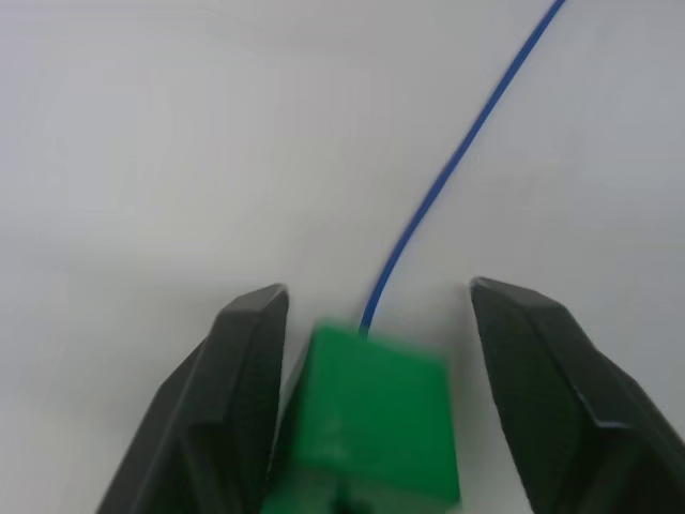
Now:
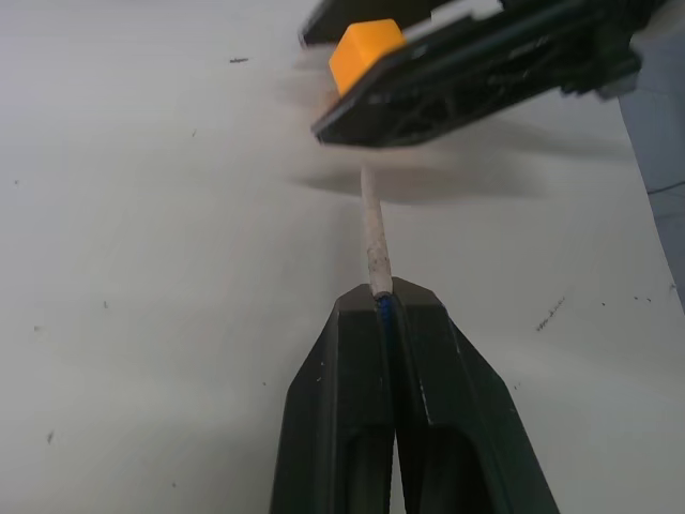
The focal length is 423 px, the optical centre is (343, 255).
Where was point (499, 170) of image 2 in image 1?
out of view
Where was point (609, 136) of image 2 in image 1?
out of view
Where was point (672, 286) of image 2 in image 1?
out of view
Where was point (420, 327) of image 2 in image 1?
on the gripper
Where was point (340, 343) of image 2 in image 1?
on the gripper
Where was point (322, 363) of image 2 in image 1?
on the gripper
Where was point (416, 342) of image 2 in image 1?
on the gripper
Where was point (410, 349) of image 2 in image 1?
on the gripper
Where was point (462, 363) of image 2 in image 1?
on the gripper
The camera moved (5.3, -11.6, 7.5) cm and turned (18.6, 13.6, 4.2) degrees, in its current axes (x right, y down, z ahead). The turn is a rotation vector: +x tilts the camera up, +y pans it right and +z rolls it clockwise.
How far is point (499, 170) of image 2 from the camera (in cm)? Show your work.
In image 1: out of view, so can't triangulate
Depth: about 15.6 cm
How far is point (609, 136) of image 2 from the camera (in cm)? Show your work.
In image 1: out of view, so can't triangulate
Depth: about 17.1 cm
